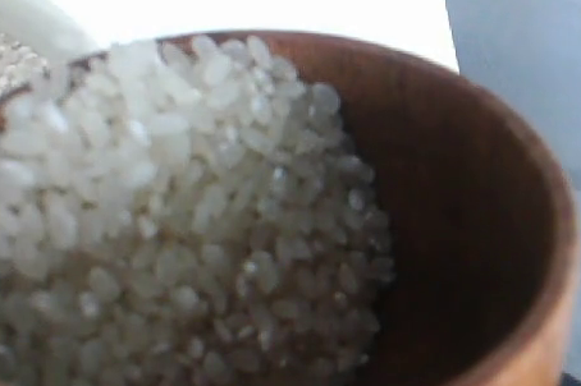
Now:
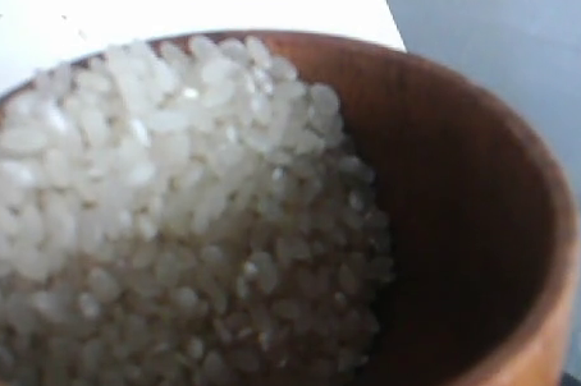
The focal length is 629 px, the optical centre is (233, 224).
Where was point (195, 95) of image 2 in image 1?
moved
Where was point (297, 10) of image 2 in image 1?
out of view
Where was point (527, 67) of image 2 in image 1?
[550, 32]
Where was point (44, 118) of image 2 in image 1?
moved
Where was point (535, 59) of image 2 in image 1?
[559, 25]
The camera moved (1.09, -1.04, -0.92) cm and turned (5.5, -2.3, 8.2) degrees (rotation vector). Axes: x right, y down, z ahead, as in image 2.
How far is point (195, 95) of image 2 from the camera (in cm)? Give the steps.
In image 1: it moved, so can't triangulate
Depth by eye ≈ 9.2 cm
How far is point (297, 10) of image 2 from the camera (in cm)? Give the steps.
In image 1: out of view, so can't triangulate
Depth by eye ≈ 33.2 cm
